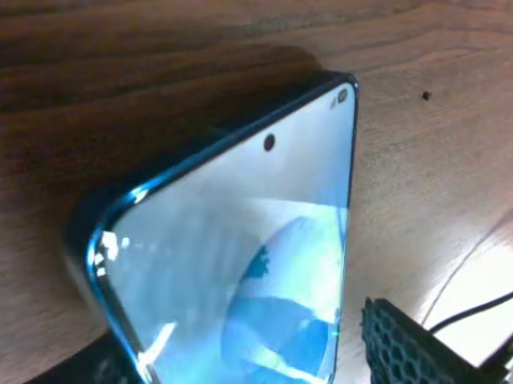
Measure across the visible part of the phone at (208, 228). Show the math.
Actual size ≈ 7.5 cm
Edge pixels: (67, 228), (345, 228)
Size in the image = 345 − 67 = 278 px
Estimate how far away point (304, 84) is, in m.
0.09
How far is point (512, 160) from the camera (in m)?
0.20
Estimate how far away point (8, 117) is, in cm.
5.9
